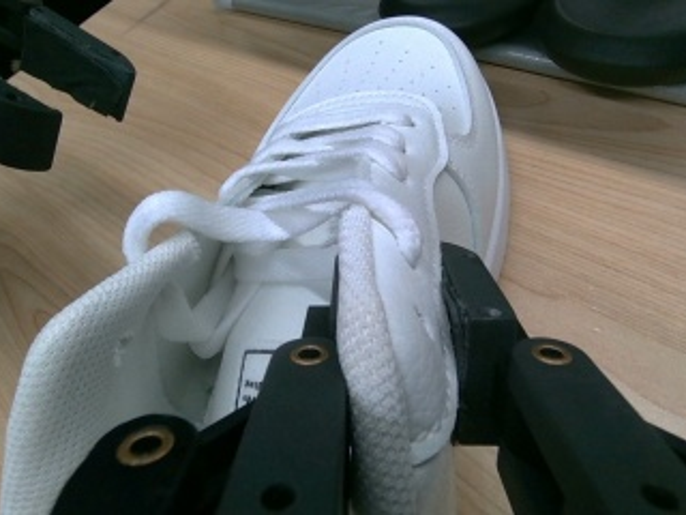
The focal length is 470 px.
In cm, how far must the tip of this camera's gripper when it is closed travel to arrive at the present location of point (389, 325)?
3.9

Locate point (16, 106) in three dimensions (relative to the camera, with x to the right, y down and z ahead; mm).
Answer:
(-90, -42, 132)

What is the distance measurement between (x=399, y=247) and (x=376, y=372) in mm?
27

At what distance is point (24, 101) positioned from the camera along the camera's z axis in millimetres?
135

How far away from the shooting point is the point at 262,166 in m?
0.115

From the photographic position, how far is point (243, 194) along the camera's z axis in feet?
0.374

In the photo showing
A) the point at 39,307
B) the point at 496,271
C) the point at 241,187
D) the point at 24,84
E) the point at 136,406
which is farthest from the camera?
the point at 24,84

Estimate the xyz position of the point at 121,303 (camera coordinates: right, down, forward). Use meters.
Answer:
(-0.038, 0.008, 0.081)

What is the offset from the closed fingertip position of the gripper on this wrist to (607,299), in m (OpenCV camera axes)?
(0.077, 0.008, 0.045)

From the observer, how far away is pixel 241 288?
0.370 feet

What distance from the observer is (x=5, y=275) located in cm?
26.4

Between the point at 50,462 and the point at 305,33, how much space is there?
0.297 m

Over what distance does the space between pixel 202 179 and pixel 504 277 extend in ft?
0.555

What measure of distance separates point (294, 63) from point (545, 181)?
0.588 ft

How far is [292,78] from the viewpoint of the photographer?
0.285 metres

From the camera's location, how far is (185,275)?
0.095 metres

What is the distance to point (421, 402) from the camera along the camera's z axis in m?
0.069

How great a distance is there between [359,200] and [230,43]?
0.944 ft

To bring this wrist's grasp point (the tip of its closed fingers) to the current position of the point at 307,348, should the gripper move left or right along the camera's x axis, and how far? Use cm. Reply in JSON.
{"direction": "left", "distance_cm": 2.0}

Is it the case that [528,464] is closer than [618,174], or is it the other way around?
[528,464]

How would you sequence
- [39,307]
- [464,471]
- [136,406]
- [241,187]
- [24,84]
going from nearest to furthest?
[136,406] → [241,187] → [464,471] → [39,307] → [24,84]

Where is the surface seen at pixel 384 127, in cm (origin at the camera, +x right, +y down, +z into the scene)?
(1.1, -3.3, 11.9)

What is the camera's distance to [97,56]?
17.6cm

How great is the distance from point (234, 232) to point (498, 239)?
10.2cm

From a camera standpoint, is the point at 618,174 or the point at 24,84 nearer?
the point at 618,174

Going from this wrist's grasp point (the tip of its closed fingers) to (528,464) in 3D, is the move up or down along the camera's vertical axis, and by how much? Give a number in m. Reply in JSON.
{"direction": "down", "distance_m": 0.023}

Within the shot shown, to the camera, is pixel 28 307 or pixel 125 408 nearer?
pixel 125 408
